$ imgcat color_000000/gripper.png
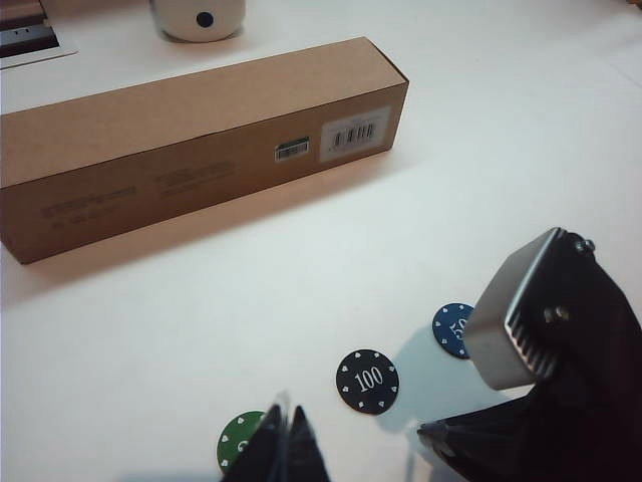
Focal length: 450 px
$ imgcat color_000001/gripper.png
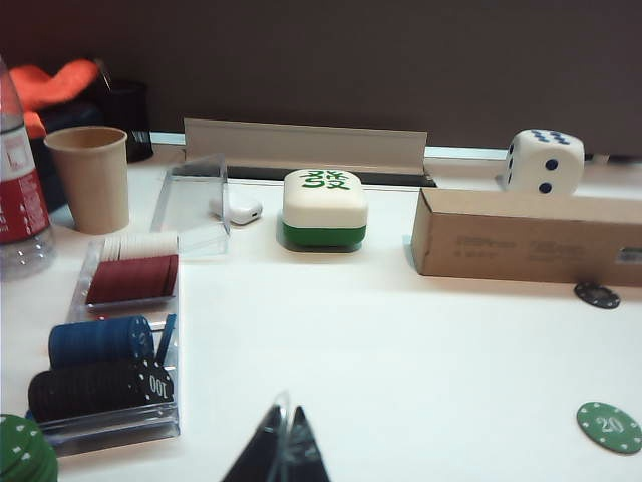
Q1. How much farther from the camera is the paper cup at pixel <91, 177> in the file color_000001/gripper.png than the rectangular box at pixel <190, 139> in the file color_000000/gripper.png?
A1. 153 mm

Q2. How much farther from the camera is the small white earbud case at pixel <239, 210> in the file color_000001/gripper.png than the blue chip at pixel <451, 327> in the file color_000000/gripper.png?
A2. 200 mm

